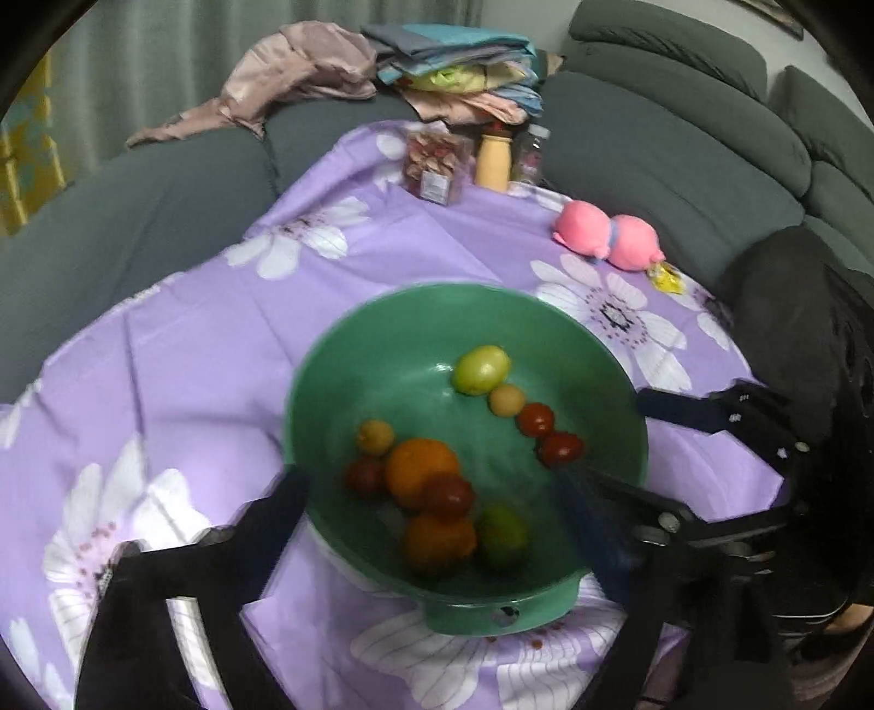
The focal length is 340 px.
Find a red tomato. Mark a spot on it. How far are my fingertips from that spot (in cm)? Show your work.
Where the fingertips would meet: pixel (434, 461), depth ≈ 13.1 cm
Red tomato: pixel (535, 420), depth ≈ 23.2 cm
Forward = object depth - fingertip depth = 23.2 - 13.1 = 10.1 cm
Right of the fingertips ≈ 7.2 cm
Down from the fingertips ≈ -0.2 cm
Straight-line distance = sqrt(forward^2 + right^2 + down^2) = sqrt(10.1^2 + 7.2^2 + (-0.2)^2) = 12.4 cm
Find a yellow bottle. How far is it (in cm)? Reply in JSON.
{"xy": [492, 161], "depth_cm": 54.3}
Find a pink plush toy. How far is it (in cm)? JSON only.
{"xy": [623, 240], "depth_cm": 41.6}
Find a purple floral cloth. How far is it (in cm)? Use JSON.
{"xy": [207, 348], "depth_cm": 27.5}
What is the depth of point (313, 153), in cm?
42.2
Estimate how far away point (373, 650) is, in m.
0.13
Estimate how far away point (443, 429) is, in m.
0.24
